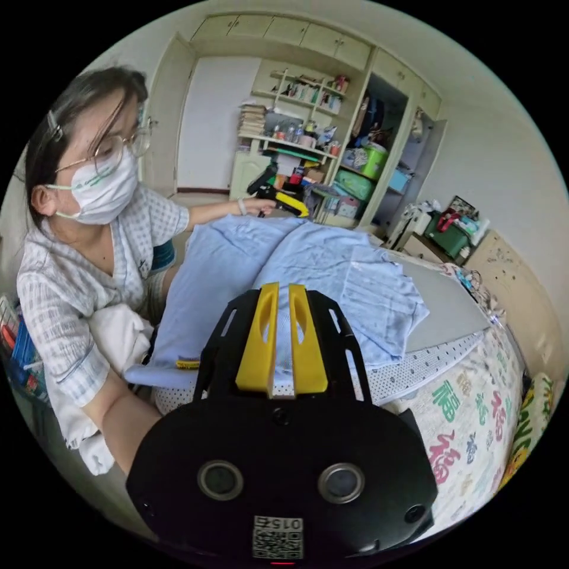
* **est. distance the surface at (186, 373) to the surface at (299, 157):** 3001 millimetres.
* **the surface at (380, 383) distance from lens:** 272 millimetres.
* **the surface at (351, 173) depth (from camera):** 2179 millimetres.
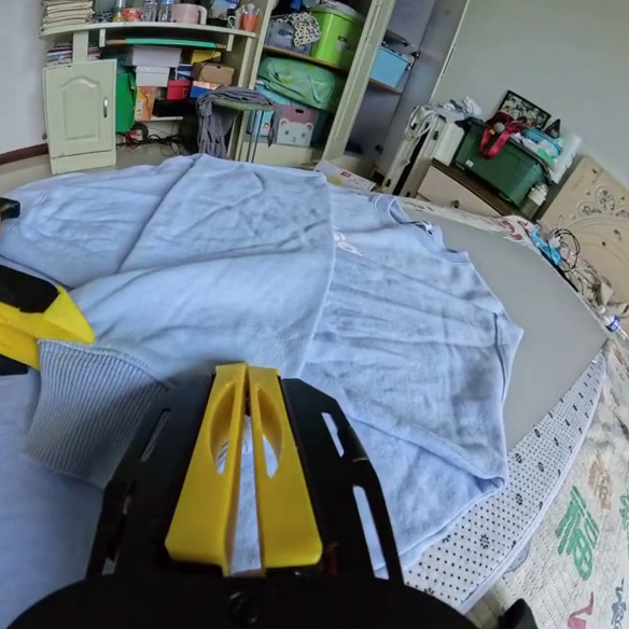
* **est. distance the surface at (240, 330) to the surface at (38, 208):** 321 millimetres.
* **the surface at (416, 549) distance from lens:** 164 millimetres.
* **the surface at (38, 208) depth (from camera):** 269 millimetres.
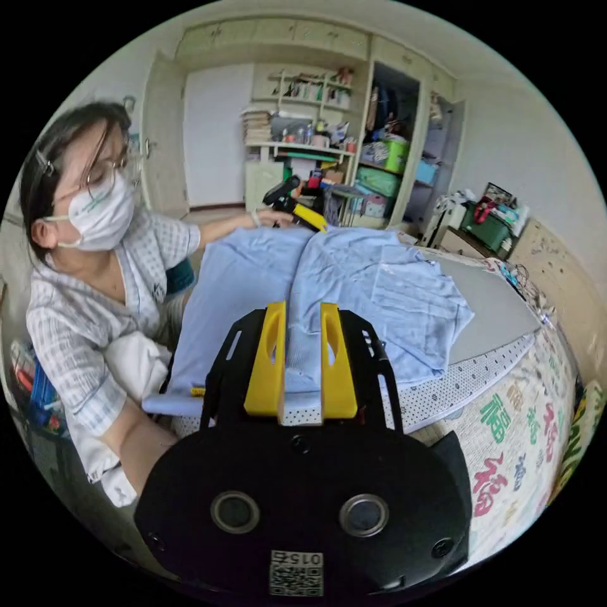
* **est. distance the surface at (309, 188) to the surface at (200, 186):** 1805 millimetres.
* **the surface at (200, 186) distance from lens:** 2233 millimetres.
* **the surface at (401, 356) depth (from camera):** 294 millimetres.
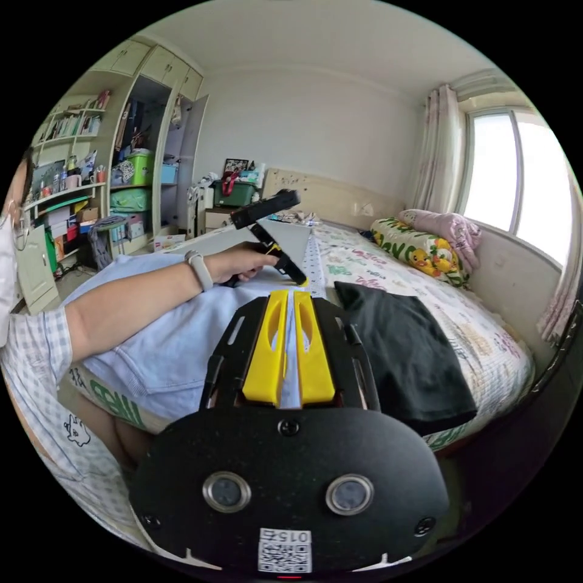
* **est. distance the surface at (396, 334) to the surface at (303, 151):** 2908 millimetres.
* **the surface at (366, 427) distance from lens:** 43 millimetres.
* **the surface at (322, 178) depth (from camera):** 2289 millimetres.
